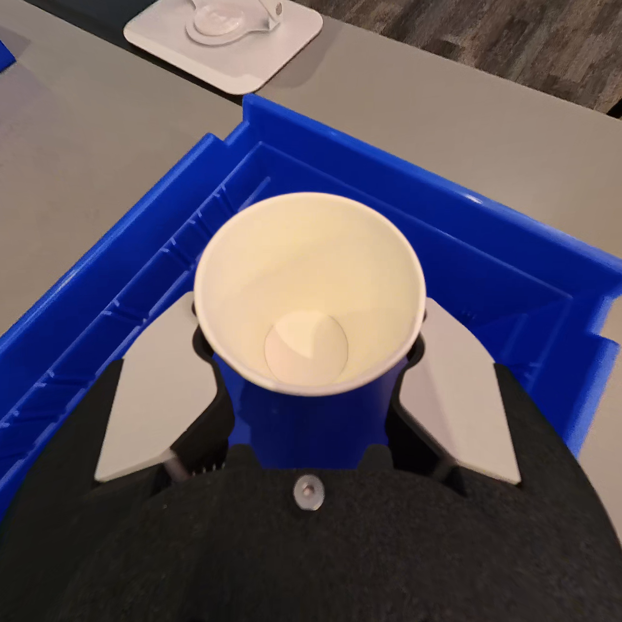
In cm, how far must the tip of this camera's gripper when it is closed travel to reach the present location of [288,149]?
9.3

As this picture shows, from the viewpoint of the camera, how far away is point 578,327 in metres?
0.115

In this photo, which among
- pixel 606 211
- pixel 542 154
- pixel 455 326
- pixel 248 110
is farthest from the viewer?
pixel 542 154

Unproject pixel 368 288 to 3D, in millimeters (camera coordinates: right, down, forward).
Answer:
(28, -11, 125)

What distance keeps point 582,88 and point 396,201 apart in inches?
73.70

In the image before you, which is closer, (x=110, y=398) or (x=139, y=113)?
(x=110, y=398)

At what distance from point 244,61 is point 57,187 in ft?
0.831

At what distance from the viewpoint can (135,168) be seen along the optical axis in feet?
0.903

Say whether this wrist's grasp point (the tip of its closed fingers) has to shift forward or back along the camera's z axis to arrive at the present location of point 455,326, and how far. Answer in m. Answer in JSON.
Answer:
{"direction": "back", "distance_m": 0.044}

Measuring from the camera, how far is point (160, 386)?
0.073 meters

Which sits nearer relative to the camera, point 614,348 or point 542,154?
point 614,348

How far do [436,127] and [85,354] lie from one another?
0.353 m

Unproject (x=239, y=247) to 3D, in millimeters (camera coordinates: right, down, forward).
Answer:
(-31, -27, 112)

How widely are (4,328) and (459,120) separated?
47.2 cm

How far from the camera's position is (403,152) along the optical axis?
26.0cm

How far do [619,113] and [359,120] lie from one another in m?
0.742

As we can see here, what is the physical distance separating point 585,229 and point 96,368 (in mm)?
385

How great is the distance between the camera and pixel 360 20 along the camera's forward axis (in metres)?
1.462

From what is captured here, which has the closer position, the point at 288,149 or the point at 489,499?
the point at 489,499

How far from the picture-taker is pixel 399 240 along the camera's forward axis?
10.4 centimetres

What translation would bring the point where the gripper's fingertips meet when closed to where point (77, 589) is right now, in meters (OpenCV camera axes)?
(-0.033, 0.050, -0.105)

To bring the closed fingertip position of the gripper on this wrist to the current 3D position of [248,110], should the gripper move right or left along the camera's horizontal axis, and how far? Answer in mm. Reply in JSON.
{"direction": "left", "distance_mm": 36}

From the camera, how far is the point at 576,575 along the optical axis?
0.140ft

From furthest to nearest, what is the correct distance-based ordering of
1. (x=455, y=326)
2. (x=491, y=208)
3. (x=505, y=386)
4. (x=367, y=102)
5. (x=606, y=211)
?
1. (x=367, y=102)
2. (x=606, y=211)
3. (x=491, y=208)
4. (x=455, y=326)
5. (x=505, y=386)

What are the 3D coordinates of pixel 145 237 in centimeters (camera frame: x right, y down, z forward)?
(-8.9, -3.9, 14.1)

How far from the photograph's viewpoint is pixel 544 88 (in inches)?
48.06

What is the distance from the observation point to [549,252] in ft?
0.393
